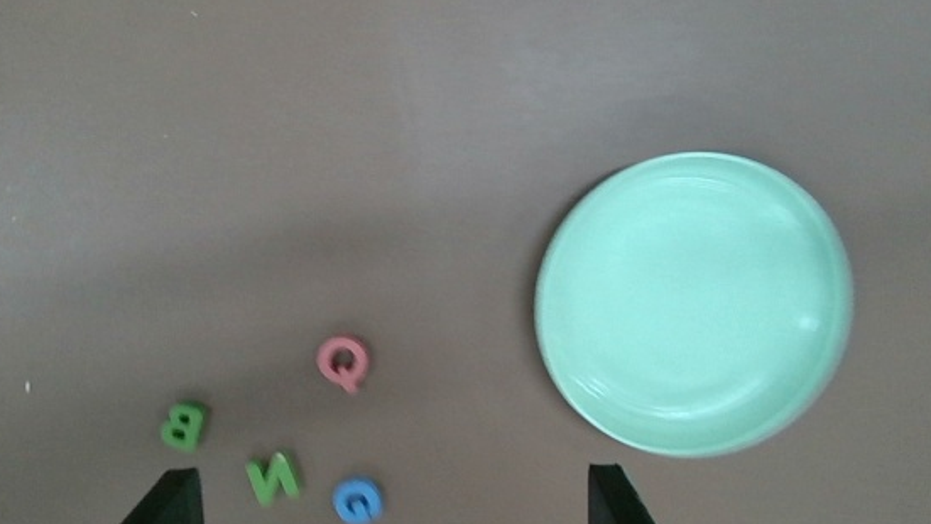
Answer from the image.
### Tell me if the mint green plate would slide into a 51 centimetres opening without touching the sides. Answer in JSON.
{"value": true}

### How far apart, point to point, are the mint green plate @ column 695, row 283 and the small green letter @ column 277, row 474 (centimetres)? Answer in JSON.
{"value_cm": 31.8}

